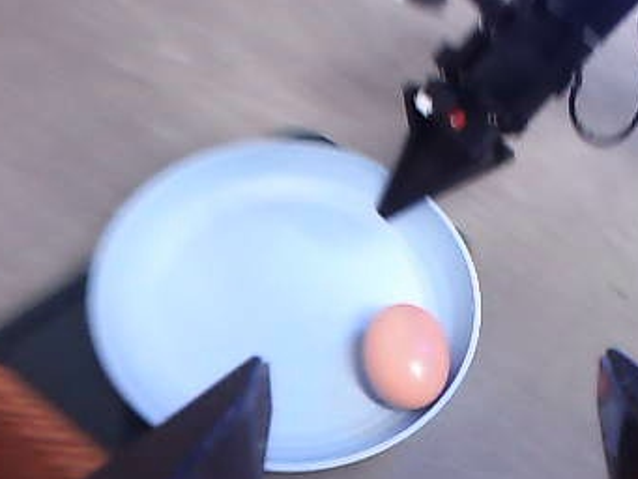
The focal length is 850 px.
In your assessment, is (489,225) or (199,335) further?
(489,225)

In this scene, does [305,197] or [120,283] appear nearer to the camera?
[120,283]

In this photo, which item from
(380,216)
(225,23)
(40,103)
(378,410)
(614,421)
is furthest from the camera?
(225,23)

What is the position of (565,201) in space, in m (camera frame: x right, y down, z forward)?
(0.178, -0.027, 0.599)

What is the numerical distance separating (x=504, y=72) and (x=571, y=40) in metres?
0.040

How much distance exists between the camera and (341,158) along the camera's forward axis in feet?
1.913

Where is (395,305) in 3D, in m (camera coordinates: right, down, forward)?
(0.045, 0.039, 0.500)

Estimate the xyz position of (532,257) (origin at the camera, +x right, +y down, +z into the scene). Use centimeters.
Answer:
(14.3, 1.3, 56.4)

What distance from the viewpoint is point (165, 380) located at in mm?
485

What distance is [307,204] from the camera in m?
0.579

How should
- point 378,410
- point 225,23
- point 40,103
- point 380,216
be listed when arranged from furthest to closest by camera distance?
1. point 225,23
2. point 40,103
3. point 380,216
4. point 378,410

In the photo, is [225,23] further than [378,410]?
Yes

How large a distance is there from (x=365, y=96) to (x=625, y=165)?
209 millimetres

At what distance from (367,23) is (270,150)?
19.7 cm

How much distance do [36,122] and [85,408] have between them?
231mm

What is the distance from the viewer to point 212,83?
66.0 centimetres

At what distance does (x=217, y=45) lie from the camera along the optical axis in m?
0.689

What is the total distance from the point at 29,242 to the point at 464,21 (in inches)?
15.66

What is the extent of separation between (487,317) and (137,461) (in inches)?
17.75

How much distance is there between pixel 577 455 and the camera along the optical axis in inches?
18.71

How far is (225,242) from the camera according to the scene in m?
0.558

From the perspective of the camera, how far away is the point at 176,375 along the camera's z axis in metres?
0.491

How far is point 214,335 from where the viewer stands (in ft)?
1.686
